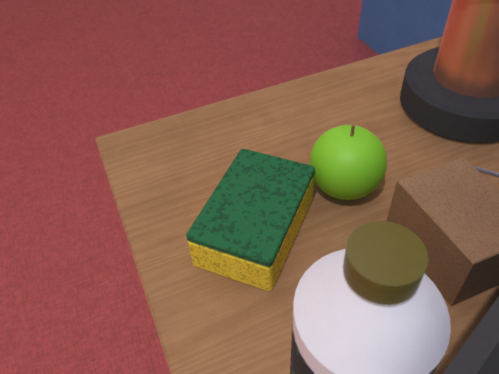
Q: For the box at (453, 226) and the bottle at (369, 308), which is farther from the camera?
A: the box
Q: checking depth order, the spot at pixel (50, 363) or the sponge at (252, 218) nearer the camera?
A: the sponge at (252, 218)
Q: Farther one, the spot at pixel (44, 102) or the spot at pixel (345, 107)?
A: the spot at pixel (44, 102)
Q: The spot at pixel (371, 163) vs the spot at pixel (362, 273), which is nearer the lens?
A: the spot at pixel (362, 273)
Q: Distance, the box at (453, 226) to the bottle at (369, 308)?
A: ~14.7 cm
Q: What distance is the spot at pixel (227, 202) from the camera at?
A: ~33.8 cm
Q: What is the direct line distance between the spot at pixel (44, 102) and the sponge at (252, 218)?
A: ~172.3 cm
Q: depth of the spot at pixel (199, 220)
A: ~32.8 cm
